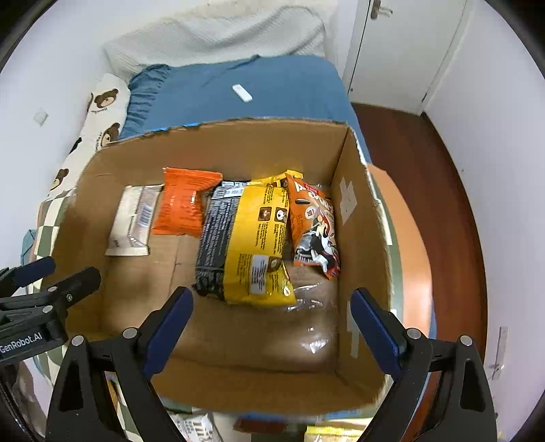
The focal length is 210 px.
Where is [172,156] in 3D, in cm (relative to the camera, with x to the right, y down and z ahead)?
(-12.5, -9.5, 23.4)

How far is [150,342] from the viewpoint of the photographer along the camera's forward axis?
0.202 ft

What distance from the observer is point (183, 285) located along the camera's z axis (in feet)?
0.775

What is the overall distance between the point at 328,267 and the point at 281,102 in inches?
34.37

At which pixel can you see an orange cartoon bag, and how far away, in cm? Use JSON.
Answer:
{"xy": [315, 228], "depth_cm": 19.6}

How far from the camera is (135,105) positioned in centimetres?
87.7

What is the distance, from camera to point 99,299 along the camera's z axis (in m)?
0.216

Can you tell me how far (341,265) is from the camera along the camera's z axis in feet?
0.721

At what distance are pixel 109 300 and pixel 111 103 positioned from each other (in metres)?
1.204

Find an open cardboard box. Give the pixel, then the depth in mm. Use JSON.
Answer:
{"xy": [354, 238], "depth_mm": 187}

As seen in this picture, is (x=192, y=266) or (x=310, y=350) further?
(x=192, y=266)

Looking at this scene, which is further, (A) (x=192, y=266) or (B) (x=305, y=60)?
(B) (x=305, y=60)

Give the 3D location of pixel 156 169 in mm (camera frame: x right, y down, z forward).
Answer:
(-161, -87, 254)

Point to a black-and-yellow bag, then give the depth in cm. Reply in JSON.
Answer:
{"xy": [252, 241], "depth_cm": 20.9}

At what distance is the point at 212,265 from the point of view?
0.678ft

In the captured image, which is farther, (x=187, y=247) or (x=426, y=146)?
(x=426, y=146)

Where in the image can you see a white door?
(402, 44)

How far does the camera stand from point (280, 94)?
84.4cm

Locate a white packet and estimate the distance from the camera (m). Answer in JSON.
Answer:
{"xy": [133, 221], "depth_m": 0.239}

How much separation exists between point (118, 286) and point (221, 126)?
252mm

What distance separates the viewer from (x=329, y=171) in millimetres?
254

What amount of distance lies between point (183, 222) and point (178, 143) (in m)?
0.095

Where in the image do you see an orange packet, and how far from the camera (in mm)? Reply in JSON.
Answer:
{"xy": [182, 207], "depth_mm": 236}
